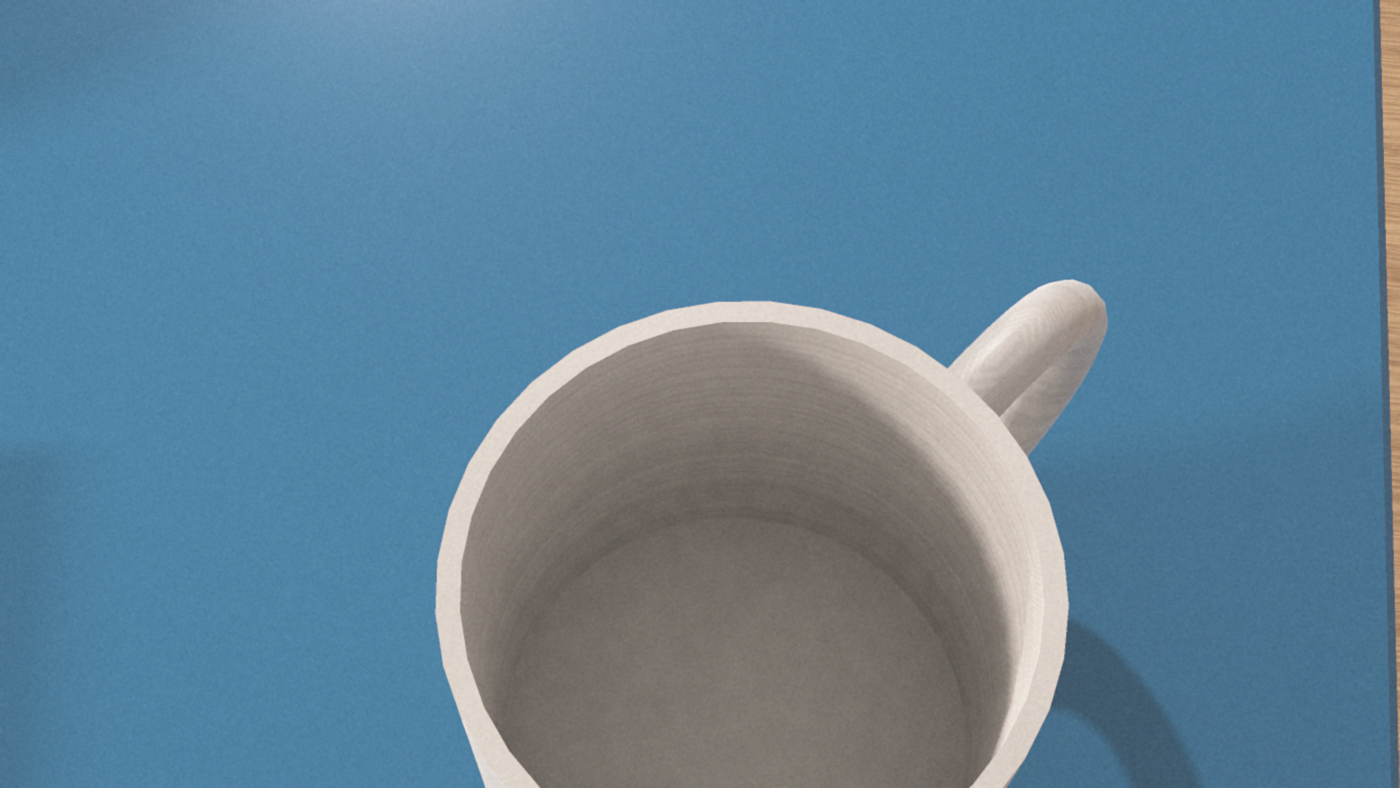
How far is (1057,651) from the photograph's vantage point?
25.2 cm

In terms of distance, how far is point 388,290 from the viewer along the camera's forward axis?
35.8cm

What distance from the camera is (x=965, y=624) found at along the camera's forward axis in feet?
1.015

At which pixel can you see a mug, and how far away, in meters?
(766, 555), 0.334 meters

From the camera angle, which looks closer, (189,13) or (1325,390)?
(1325,390)

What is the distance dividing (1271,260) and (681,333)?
13.9cm

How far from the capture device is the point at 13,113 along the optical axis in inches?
14.63

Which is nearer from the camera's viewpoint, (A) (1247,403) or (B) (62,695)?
(B) (62,695)

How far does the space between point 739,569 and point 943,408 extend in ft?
0.240

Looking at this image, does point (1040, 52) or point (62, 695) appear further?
point (1040, 52)

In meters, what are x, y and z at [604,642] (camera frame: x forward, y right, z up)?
(0.328, -0.015, -0.040)

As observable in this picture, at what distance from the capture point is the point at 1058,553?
10.14 inches

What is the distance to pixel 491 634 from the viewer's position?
29.3cm

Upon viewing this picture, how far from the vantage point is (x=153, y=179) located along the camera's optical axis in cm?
36.6

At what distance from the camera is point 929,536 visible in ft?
1.003

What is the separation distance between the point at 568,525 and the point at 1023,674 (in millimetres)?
78

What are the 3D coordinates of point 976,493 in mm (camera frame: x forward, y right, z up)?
(278, 37, -13)

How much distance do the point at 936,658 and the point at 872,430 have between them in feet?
0.177
